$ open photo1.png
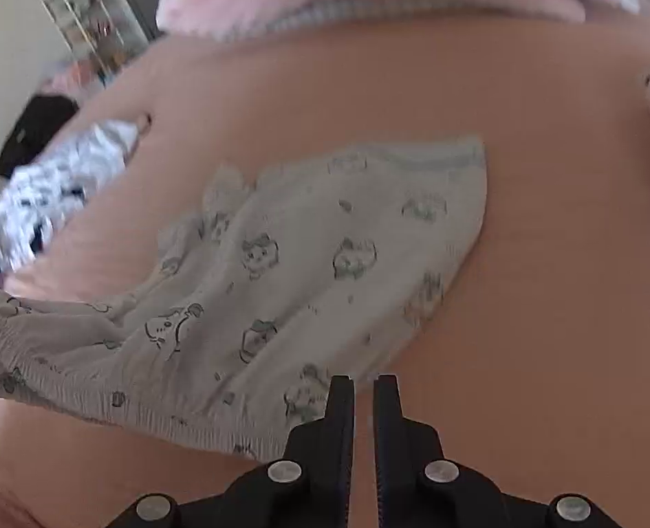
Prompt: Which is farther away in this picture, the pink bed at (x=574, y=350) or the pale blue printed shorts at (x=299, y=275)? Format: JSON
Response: {"result": "pale blue printed shorts"}

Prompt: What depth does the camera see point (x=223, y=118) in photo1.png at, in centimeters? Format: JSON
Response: {"result_cm": 63.1}

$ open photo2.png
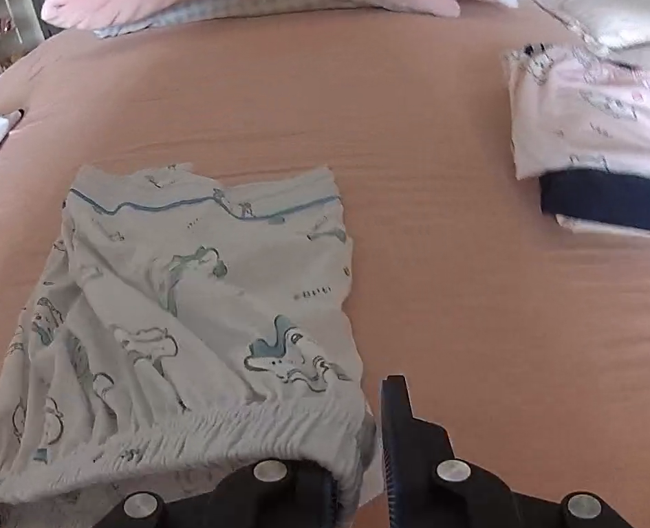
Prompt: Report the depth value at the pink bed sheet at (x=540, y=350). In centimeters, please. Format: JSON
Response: {"result_cm": 22.6}

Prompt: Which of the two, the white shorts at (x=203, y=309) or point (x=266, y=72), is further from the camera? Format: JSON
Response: {"result": "point (x=266, y=72)"}

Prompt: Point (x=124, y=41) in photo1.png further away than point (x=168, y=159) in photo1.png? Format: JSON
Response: {"result": true}

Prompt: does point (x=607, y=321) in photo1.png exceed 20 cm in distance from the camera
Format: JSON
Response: {"result": true}

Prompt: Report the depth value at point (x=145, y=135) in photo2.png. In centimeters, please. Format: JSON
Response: {"result_cm": 45.8}

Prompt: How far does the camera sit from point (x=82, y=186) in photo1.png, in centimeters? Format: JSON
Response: {"result_cm": 63.1}

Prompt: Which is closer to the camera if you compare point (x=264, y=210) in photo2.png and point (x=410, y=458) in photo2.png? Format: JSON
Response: {"result": "point (x=410, y=458) in photo2.png"}

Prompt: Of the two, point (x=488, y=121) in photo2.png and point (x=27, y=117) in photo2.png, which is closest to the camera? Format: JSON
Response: {"result": "point (x=488, y=121) in photo2.png"}

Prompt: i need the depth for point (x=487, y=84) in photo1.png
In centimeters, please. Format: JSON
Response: {"result_cm": 47.1}

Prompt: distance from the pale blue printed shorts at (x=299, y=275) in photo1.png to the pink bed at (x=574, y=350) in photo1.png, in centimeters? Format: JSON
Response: {"result_cm": 21.2}

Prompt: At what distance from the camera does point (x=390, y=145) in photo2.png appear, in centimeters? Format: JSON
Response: {"result_cm": 37.7}

